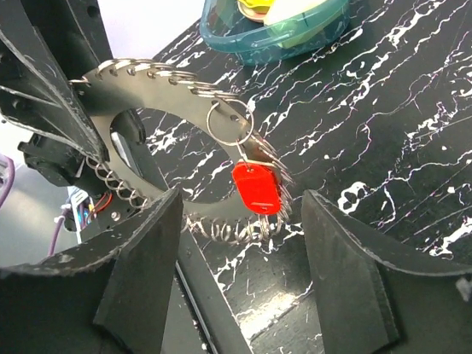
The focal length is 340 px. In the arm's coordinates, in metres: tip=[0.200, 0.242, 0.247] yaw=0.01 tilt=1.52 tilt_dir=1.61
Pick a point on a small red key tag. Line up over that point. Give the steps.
Small red key tag: pixel (255, 181)
Where the gripper would land: (346, 305)
Error right in the picture ≈ -0.002 m
Error up in the picture ≈ 0.020 m
Picture right, in the arm's axes = (cos(yaw), sin(yaw)) = (cos(0.01), sin(0.01)) = (1.000, 0.010)
Picture up, in the arm's axes = (-sin(yaw), cos(yaw)) = (-0.010, 1.000)
Move = error right · picture right + error up · picture up = -0.002 · (1.000, 0.010) + 0.020 · (-0.010, 1.000) = (-0.002, 0.020) m
Goal = tip + move = (0.200, 0.242) + (-0.002, 0.020) = (0.198, 0.262) m
Distance to move = √((-0.002)² + 0.020²) = 0.02010 m
Already lined up (within 0.02 m)? 0.02010 ≥ 0.02, so no
